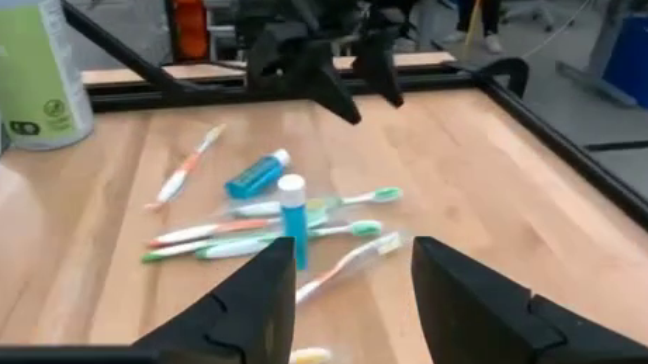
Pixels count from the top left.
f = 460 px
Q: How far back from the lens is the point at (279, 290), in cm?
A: 7.8 cm
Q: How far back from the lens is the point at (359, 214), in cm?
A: 48.3 cm
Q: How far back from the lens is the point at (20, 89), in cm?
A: 52.9 cm
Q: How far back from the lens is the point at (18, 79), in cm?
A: 52.3 cm
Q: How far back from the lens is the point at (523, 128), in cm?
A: 65.3 cm
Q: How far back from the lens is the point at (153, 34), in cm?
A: 262.8 cm
